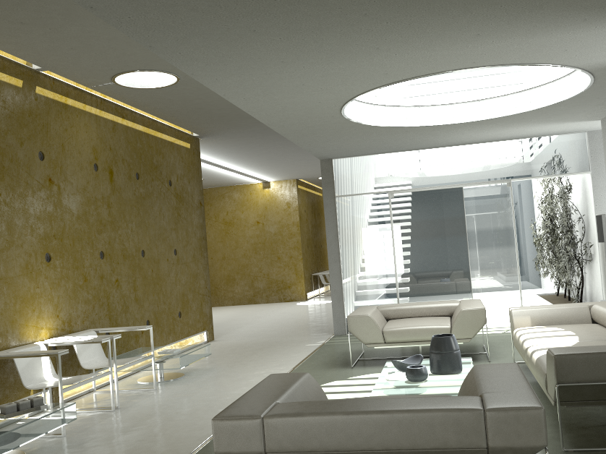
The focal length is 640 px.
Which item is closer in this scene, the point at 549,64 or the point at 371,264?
the point at 549,64

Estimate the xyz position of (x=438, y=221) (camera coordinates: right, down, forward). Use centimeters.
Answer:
(201, -8, 943)

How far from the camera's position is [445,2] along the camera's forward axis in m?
3.77

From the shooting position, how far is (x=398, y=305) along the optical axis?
7.62m

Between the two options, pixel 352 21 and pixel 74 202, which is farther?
pixel 74 202

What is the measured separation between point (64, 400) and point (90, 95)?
336 cm

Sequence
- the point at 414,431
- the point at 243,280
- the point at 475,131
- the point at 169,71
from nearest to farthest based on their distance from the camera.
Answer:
the point at 414,431 → the point at 169,71 → the point at 475,131 → the point at 243,280

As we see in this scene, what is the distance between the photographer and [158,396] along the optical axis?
20.8ft

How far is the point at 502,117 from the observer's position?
7.53 meters

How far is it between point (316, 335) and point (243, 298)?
789 cm

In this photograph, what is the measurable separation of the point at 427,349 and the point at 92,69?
4.91 m

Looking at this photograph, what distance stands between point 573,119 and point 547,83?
4.37 feet

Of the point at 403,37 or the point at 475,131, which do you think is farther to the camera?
the point at 475,131

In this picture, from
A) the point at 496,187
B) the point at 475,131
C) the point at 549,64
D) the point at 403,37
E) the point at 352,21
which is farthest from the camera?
the point at 496,187

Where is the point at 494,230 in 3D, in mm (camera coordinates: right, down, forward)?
(2795, 47, 9251)

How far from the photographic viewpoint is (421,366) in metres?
5.13

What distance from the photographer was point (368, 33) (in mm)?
4224

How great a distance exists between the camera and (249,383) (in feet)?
21.7

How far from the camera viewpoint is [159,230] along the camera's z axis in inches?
347

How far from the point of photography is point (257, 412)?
297 cm

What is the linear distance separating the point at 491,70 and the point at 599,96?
132 centimetres

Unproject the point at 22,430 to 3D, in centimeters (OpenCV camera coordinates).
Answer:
(-186, 136, 433)

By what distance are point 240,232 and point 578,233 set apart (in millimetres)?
9620
